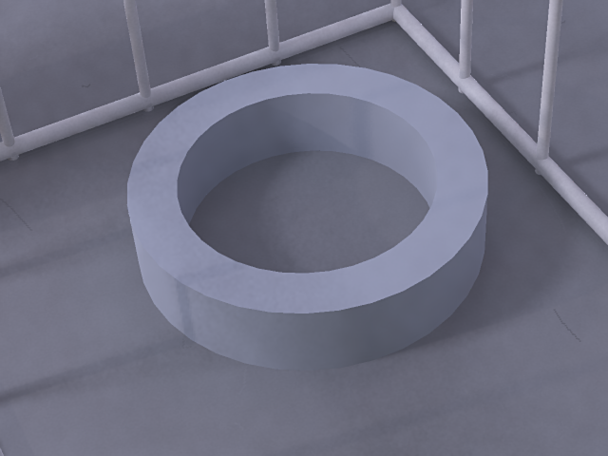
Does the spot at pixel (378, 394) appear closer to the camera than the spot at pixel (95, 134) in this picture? Yes
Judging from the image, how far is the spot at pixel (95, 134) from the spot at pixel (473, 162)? Roughly 5.2 inches.
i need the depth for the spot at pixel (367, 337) Depth: 15.1 inches.
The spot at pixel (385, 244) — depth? The camera is 16.6 inches from the spot at pixel (385, 244).
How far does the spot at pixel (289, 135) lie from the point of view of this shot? 17.6 inches from the camera.
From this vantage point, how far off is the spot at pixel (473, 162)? Close to 16.2 inches.
